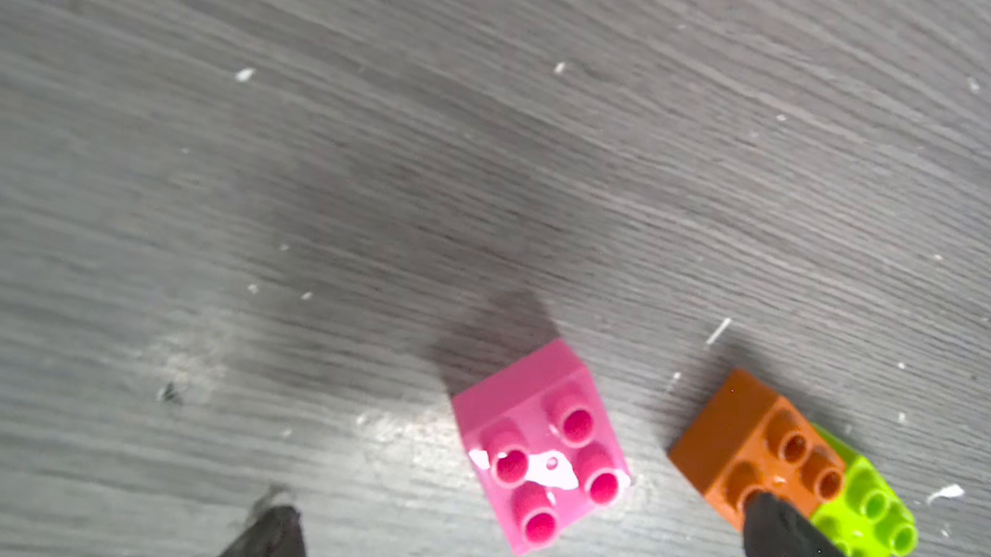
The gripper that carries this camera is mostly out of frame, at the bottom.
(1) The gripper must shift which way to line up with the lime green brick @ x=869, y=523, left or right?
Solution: right
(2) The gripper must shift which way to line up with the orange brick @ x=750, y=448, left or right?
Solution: right
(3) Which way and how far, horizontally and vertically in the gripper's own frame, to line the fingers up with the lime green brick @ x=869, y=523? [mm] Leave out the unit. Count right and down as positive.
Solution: [96, 46]
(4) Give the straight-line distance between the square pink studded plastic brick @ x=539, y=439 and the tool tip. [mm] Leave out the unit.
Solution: 24
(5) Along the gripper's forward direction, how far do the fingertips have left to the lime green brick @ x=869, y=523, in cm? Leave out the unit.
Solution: 3.7
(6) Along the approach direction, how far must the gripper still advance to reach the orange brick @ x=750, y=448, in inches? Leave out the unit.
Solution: 1.4
